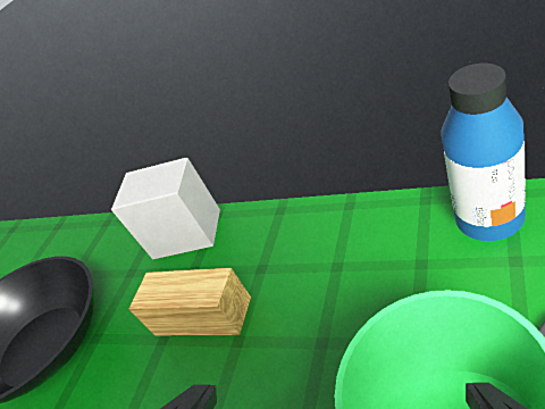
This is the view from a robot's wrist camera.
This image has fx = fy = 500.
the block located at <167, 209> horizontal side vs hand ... Left
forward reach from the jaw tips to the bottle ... 6 inches
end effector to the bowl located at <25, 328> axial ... 10 inches
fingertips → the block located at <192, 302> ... 8 inches
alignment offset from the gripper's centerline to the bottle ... 3 inches right, 3 inches up
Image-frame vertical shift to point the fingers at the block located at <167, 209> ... Up
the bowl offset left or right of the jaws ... 10 inches left
